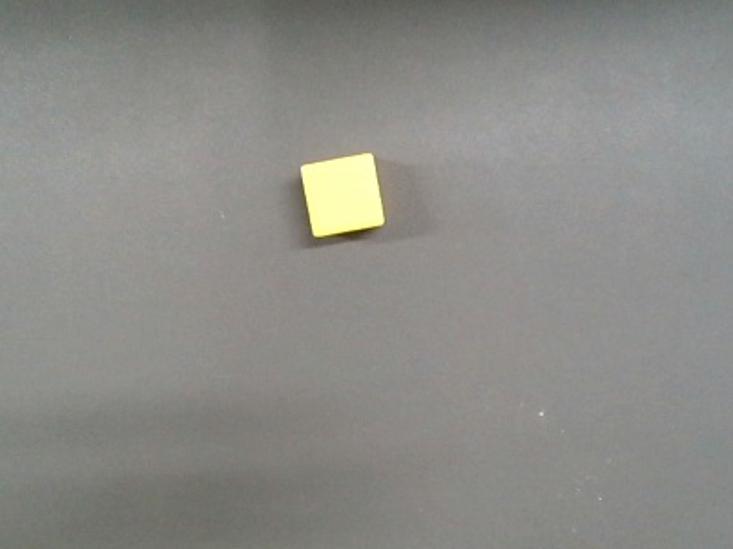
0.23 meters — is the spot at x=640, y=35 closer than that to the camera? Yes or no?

No

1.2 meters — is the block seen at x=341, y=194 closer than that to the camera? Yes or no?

Yes

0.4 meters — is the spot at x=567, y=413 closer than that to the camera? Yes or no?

No

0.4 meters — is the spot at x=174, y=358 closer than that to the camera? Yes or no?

No

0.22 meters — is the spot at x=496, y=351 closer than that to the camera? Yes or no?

No

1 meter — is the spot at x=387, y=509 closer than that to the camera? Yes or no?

Yes

